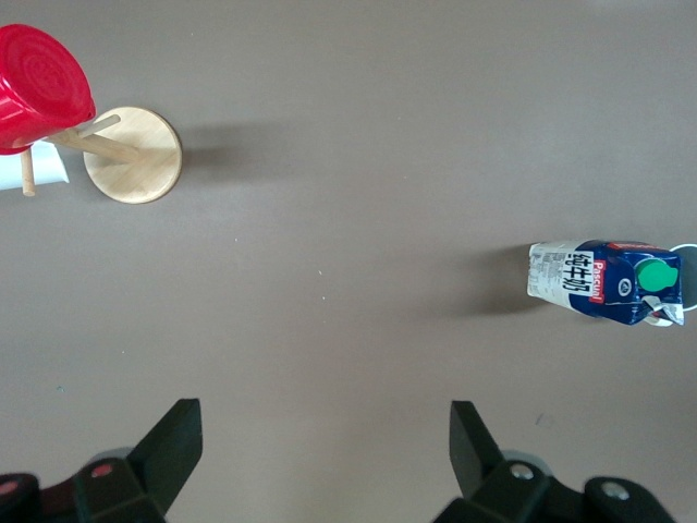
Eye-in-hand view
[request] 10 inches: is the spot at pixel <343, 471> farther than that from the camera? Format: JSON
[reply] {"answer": true}
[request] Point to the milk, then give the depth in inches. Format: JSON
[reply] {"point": [599, 281], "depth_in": 17.7}
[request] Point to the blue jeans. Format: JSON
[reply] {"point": null}
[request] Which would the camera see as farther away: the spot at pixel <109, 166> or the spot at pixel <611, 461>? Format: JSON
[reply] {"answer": "spot at pixel <611, 461>"}
